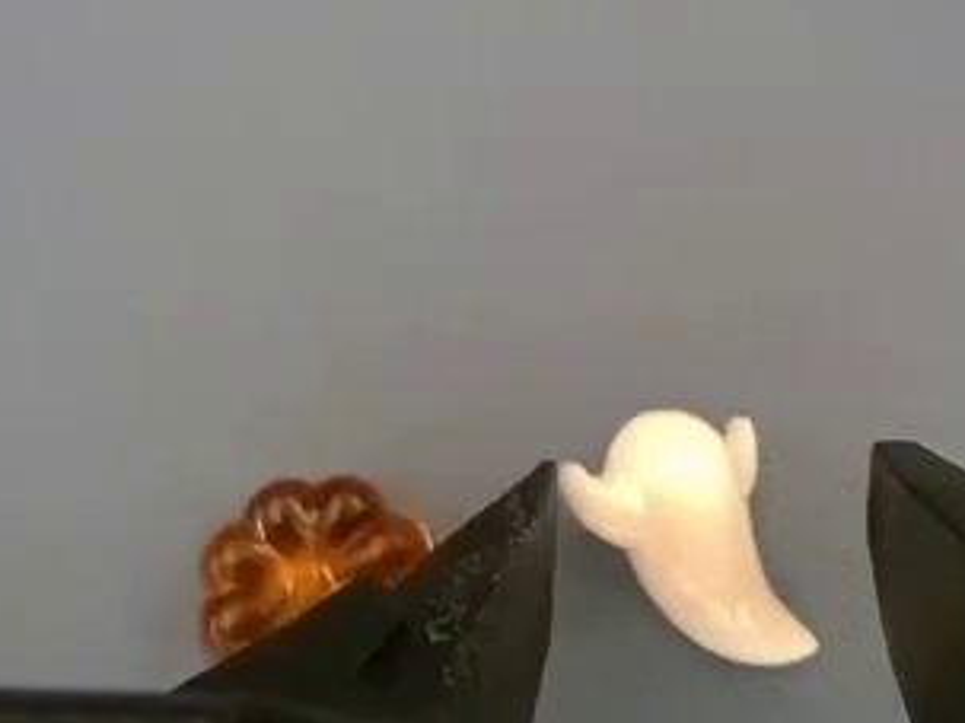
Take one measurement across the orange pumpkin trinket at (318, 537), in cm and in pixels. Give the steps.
True size ≈ 2.1 cm
Edge pixels: (199, 591), (394, 504)
Size in pixels = √((394 − 199)² + (591 − 504)²) = 214 px
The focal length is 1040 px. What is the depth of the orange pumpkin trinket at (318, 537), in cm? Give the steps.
Depth = focal length × true size ÷ size in pixels = 1040 × 2.1 ÷ 214 = 10.2 cm
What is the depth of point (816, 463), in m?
0.126
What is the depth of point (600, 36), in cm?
14.1
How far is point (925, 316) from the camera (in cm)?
13.5
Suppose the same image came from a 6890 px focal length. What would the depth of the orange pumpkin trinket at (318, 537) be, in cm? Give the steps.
Depth = focal length × true size ÷ size in pixels = 6890 × 2.1 ÷ 214 = 67.6 cm
